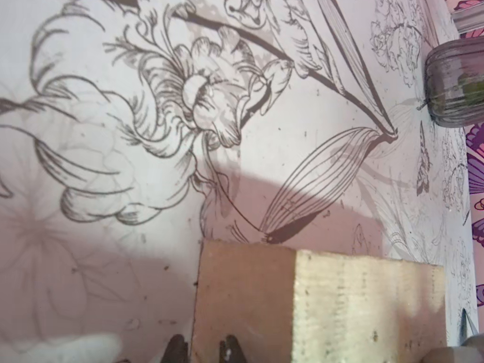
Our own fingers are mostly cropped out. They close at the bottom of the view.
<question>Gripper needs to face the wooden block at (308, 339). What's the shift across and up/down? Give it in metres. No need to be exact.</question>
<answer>0.03 m right and 0.01 m up</answer>
